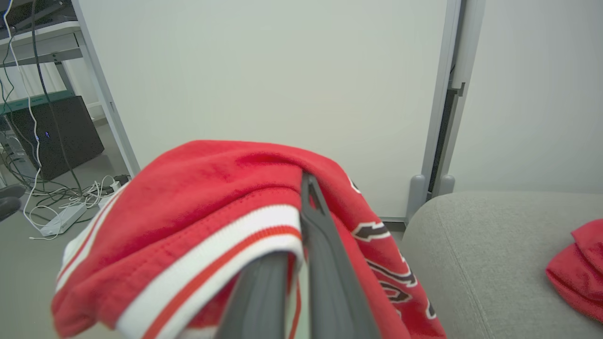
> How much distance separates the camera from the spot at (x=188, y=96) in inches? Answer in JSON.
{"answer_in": 26.2}
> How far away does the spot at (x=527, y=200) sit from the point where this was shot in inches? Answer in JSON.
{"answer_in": 14.0}
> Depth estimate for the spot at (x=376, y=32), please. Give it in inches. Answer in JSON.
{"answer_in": 20.6}
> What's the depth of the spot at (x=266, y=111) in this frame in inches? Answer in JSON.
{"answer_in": 25.7}
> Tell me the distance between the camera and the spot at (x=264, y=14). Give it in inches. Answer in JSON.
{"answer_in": 21.2}
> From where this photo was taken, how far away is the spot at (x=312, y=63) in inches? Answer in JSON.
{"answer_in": 22.6}
